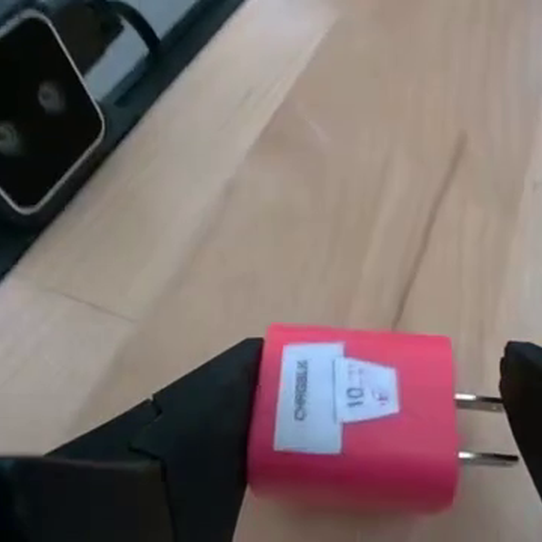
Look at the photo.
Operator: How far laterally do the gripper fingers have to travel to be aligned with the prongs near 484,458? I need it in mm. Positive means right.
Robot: +21
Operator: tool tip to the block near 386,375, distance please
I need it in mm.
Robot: 19
